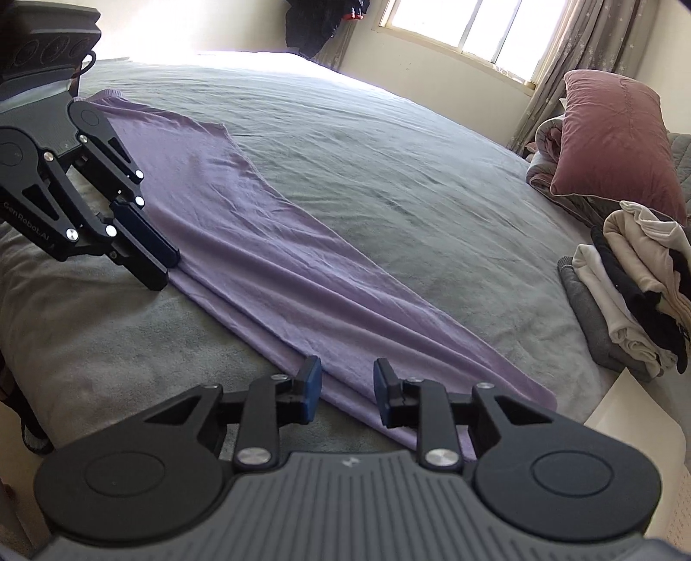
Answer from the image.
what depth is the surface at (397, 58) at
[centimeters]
219.0cm
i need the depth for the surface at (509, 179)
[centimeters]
76.5cm
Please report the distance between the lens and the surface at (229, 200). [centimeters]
26.8cm
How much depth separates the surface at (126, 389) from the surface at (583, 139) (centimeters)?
50.2cm
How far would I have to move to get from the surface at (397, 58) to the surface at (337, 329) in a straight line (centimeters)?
281.3cm
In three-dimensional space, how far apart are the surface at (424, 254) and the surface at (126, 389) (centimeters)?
26.9cm
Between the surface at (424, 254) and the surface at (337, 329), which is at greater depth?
The surface at (424, 254)
